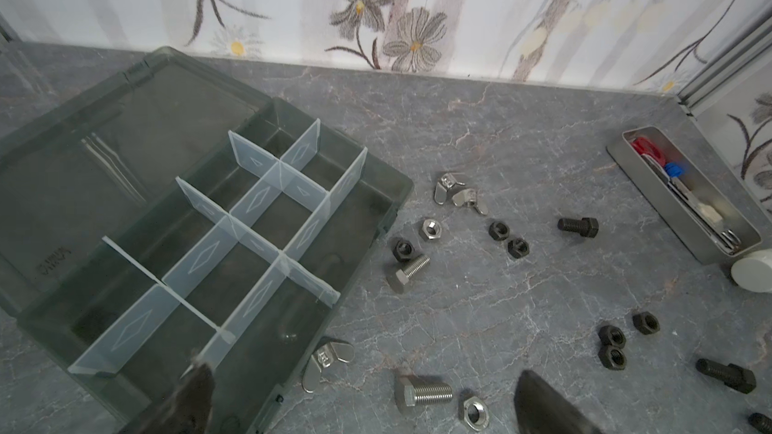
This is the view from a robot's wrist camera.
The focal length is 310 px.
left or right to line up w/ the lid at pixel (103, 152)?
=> Left.
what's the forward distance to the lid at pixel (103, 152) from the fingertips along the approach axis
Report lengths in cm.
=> 28.5 centimeters.
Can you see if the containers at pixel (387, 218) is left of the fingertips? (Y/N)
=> N.
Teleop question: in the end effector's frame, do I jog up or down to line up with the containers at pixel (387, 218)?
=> Down.
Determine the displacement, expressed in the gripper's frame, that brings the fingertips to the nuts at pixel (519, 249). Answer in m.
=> Right 0.196 meters, down 0.122 meters, forward 0.251 meters.
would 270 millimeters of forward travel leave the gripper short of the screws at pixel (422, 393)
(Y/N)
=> N.
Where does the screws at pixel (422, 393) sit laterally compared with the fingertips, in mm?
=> Right 57 millimeters.
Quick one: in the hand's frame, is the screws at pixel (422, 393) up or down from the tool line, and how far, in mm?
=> Down 172 millimeters.
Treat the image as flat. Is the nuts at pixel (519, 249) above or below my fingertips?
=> Above.
